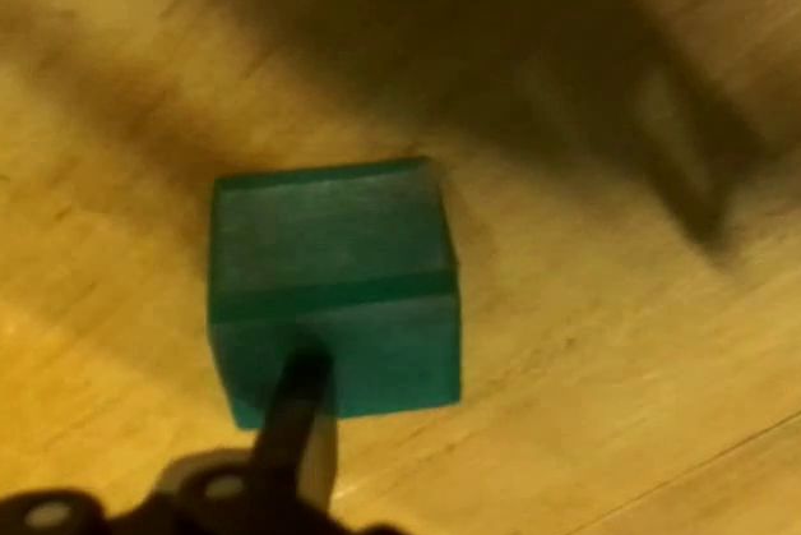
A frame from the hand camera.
Input: Could you tell me the width of the green block in m? Roughly is fine. Number only.
Output: 0.04
Input: From the camera, how far is the green block in m? Roughly is fine. Number only.
Output: 0.15
